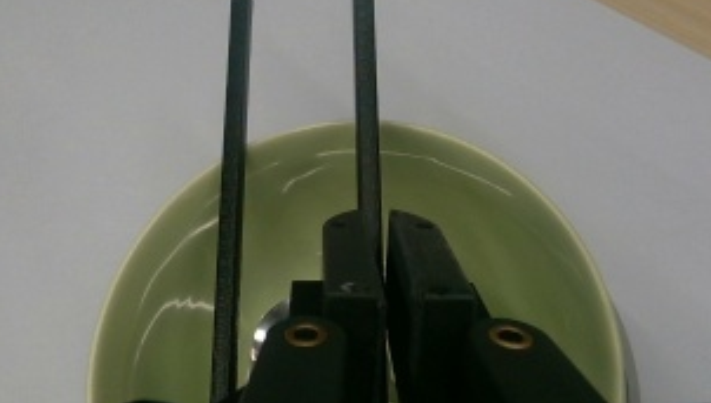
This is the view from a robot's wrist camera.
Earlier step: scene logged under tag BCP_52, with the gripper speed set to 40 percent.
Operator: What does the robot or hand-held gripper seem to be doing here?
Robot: It seems to be reaching toward a bowl, perhaps to handle the shiny metal object partly visible inside.
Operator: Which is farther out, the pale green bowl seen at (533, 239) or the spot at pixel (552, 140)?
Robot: the spot at pixel (552, 140)
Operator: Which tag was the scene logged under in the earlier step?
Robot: BCP_52
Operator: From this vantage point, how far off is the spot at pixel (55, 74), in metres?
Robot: ~0.271 metres
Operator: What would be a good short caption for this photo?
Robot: A black gripper above a pale green bowl on a white surface.
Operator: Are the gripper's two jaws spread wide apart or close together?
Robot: The two jaws are close together, with only a narrow gap between them.
